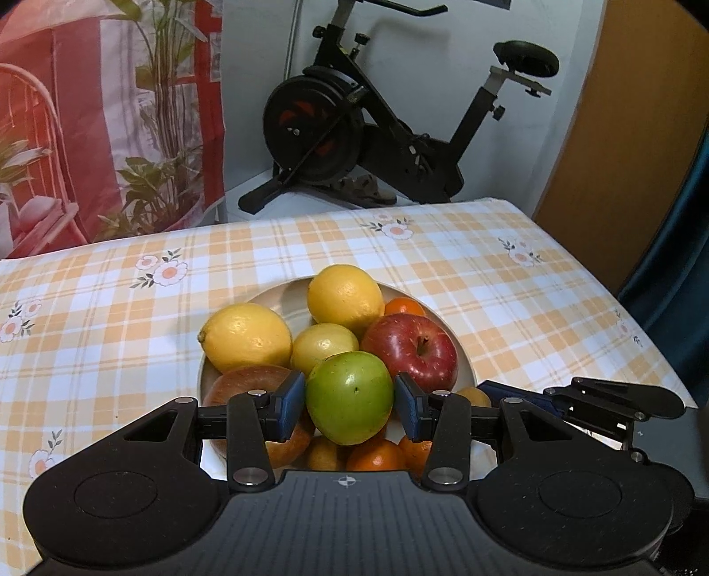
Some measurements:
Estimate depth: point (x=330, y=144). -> roughly 1.161m
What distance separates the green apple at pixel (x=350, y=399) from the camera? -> roughly 0.139m
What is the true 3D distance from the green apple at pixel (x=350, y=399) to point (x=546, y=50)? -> roughly 0.992m
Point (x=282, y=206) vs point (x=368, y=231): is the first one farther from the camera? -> yep
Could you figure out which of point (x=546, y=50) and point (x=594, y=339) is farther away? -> point (x=546, y=50)
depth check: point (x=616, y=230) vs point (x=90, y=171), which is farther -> point (x=616, y=230)
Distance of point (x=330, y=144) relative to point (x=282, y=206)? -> roughly 0.324m
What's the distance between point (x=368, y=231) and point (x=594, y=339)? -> roughly 0.300m
